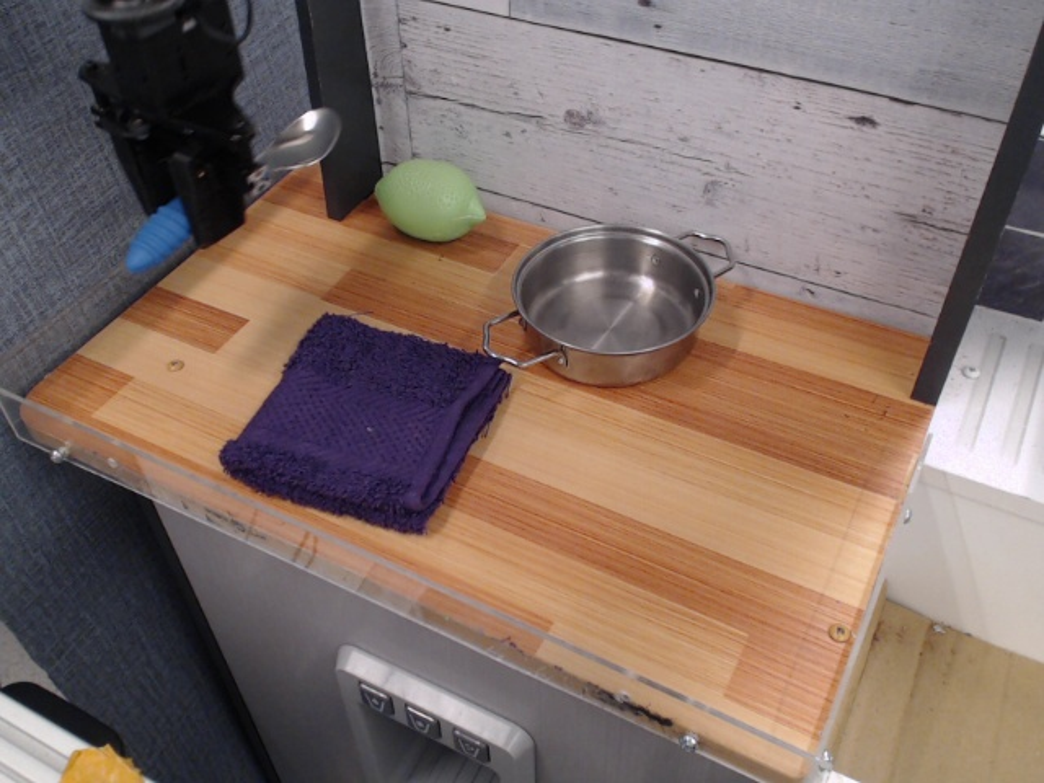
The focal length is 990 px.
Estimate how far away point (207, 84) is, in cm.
41.6
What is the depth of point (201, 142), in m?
0.412
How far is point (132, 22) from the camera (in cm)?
37.4
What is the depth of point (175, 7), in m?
0.382
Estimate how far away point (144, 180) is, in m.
0.444
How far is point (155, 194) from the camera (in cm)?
45.2
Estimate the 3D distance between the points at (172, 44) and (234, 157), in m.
0.049
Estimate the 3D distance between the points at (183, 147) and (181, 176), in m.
0.014
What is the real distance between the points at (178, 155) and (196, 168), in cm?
0.9
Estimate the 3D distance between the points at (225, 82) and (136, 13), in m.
0.055
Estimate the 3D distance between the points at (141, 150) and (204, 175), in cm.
3.9
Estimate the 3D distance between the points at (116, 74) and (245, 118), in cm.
5.6
